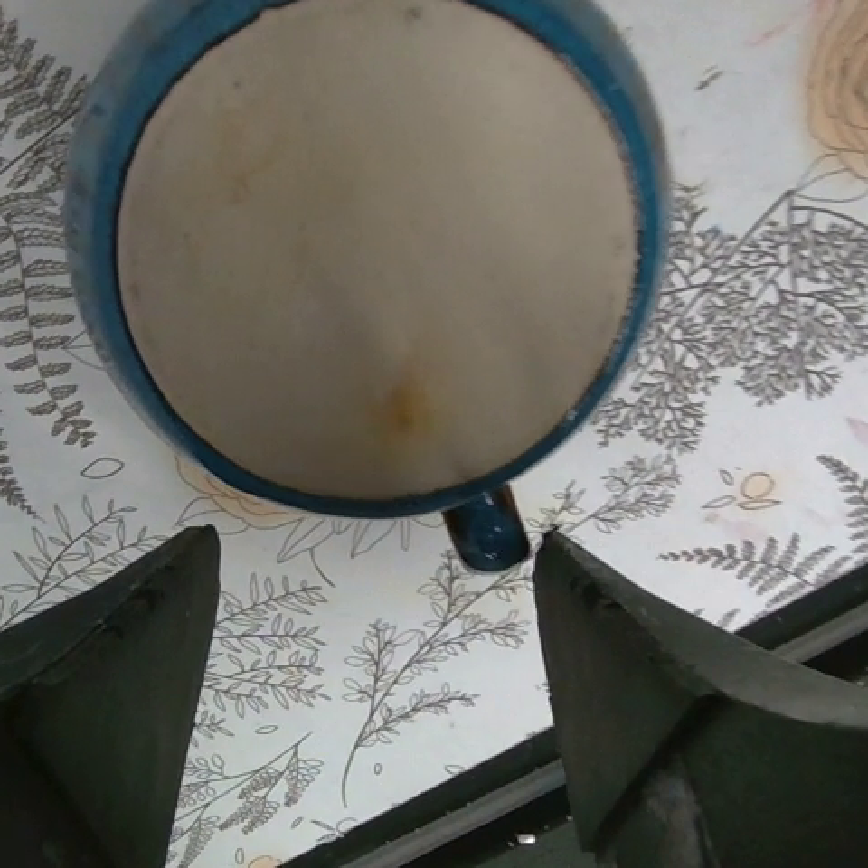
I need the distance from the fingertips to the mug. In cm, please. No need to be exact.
9 cm.

